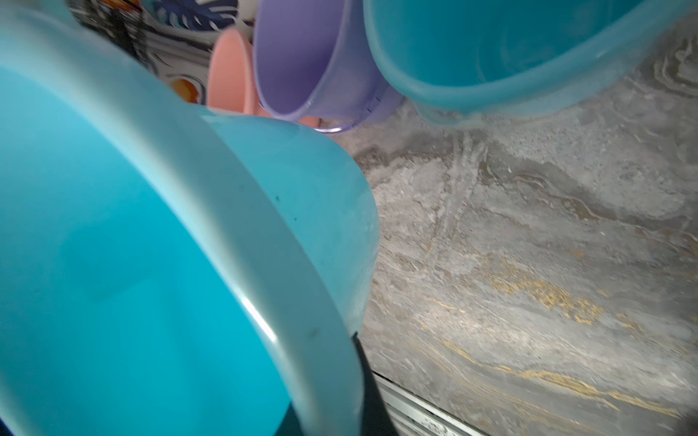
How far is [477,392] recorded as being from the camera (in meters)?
0.339

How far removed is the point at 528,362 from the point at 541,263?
0.381ft

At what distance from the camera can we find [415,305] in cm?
40.3

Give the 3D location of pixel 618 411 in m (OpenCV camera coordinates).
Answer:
(0.279, 0.184, 0.244)

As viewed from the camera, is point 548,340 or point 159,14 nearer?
point 548,340

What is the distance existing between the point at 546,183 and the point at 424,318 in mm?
242

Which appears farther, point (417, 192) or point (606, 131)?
point (417, 192)

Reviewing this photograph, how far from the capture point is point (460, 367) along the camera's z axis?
0.356 m

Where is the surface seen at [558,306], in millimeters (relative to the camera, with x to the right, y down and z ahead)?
(245, 96, 274)

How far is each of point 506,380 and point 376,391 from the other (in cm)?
35.4

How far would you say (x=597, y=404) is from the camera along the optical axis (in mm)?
255

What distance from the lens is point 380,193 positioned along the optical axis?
1.454 ft

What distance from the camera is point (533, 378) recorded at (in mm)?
293

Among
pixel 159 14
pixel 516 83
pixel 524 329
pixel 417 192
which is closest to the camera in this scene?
pixel 516 83

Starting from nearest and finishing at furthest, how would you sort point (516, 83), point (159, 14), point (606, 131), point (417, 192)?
point (516, 83), point (606, 131), point (417, 192), point (159, 14)

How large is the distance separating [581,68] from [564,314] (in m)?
0.257

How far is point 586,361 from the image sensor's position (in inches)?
10.18

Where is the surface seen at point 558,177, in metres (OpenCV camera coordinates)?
(0.240, -0.038, 0.268)

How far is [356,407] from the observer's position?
0.065 metres

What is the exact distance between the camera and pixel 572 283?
26.4 centimetres

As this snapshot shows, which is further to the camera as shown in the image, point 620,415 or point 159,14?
point 159,14

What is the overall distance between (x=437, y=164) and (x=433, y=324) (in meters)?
0.231

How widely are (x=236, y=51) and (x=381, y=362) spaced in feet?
2.003
